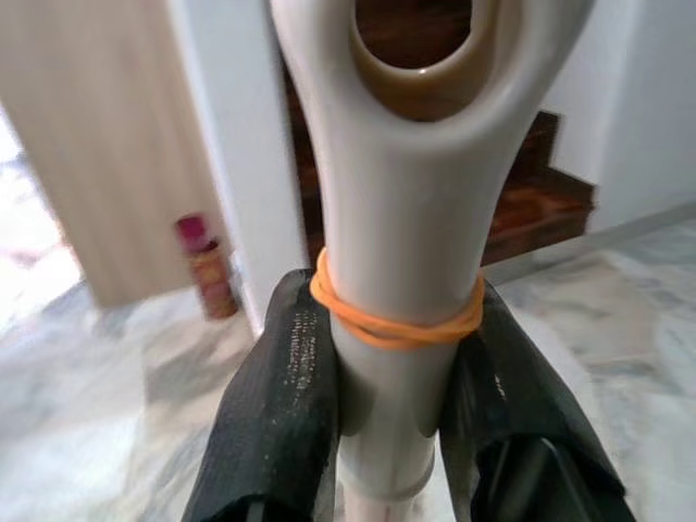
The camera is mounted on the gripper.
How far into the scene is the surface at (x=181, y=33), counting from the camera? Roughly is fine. Roughly 81 centimeters
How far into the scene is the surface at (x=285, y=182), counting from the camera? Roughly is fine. Roughly 92 centimeters
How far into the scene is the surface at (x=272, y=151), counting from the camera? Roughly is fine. Roughly 88 centimeters
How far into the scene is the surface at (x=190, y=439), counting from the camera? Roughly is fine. Roughly 95 centimeters
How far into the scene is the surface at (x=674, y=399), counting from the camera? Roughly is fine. Roughly 92 centimeters
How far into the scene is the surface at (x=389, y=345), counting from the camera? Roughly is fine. Roughly 6 centimeters
